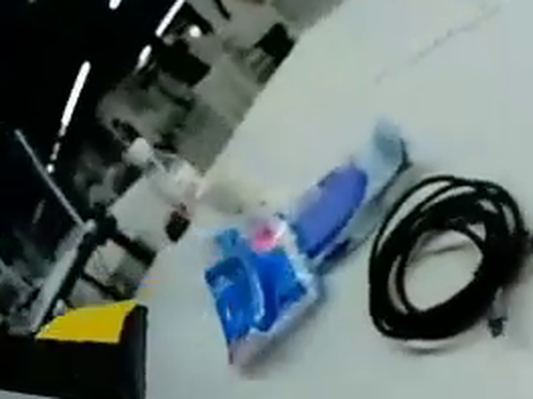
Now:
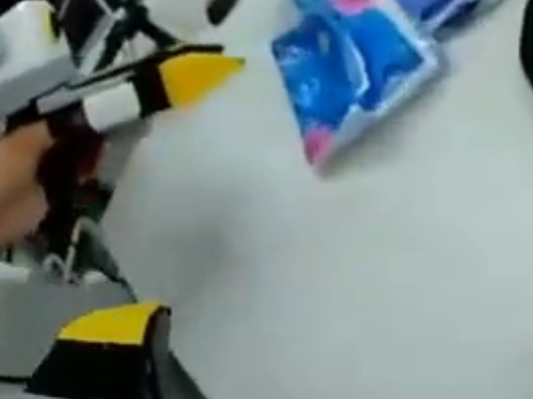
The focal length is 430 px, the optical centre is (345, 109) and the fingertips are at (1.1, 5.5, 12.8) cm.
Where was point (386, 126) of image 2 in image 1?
[280, 343]
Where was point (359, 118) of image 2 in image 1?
[257, 338]
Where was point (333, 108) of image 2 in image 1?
[243, 328]
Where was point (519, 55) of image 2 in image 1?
[369, 287]
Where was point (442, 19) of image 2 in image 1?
[323, 256]
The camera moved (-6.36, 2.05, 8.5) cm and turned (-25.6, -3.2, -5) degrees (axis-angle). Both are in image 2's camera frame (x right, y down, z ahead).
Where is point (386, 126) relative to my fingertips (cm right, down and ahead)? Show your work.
Same point in image 1: (280, 343)
Lens distortion: too large to triangulate
Depth by eye ≈ 26.2 cm
Right of the camera = (x − centre x) × depth ÷ focal length = (386 − 345) × 26.2 ÷ 430 = 2.5 cm
Down from the camera = (y − centre y) × depth ÷ focal length = (126 − 109) × 26.2 ÷ 430 = 1.0 cm
From the fingertips = (right, down, depth) − fingertips = (2.5, 1.0, 26.2) − (1.1, 5.5, 12.8) = (1.4, -4.5, 13.4) cm
Is that point where the fingertips would close? no
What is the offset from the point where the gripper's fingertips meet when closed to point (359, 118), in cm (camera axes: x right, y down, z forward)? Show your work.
Same point in image 1: (257, 338)
Lens distortion: too large to triangulate
Depth by eye ≈ 24.5 cm
Right of the camera = (x − centre x) × depth ÷ focal length = (359 − 345) × 24.5 ÷ 430 = 0.8 cm
Down from the camera = (y − centre y) × depth ÷ focal length = (118 − 109) × 24.5 ÷ 430 = 0.5 cm
From the fingertips = (right, down, depth) − fingertips = (0.8, 0.5, 24.5) − (1.1, 5.5, 12.8) = (-0.3, -5.0, 11.7) cm
Is that point where the fingertips would close? no
